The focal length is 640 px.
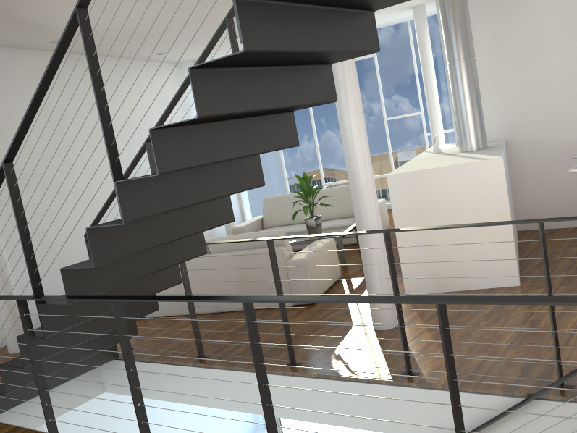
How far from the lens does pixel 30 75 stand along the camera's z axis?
5745 millimetres

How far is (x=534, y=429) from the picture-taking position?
8.76 ft

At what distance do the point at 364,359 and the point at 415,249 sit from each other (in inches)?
47.9

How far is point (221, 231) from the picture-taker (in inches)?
350

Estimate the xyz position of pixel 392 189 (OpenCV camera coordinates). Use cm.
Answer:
(70, -18, 434)

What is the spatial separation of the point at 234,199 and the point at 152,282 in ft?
19.4

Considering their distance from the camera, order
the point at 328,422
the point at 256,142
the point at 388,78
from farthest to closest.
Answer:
the point at 388,78 → the point at 328,422 → the point at 256,142

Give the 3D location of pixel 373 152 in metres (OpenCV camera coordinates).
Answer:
(1.16, -0.88, 8.83)

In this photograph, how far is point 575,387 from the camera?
2.64 metres

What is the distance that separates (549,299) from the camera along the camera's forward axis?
1575mm

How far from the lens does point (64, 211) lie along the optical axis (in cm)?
593

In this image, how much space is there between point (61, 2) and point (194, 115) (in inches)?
163

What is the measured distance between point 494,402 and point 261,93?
163 cm

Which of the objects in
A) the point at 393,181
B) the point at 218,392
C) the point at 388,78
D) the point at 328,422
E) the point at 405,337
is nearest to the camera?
the point at 405,337

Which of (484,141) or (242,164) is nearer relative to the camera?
(242,164)

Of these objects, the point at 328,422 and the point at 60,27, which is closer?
the point at 328,422

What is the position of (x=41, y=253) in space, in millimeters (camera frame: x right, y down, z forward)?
(-2159, 320, 5576)

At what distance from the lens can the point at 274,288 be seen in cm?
469

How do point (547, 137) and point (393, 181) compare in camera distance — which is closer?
point (393, 181)

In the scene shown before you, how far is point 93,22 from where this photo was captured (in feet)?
17.0

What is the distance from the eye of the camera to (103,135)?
2.45 m

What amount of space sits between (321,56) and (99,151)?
14.8 ft

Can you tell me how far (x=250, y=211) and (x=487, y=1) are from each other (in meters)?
4.89
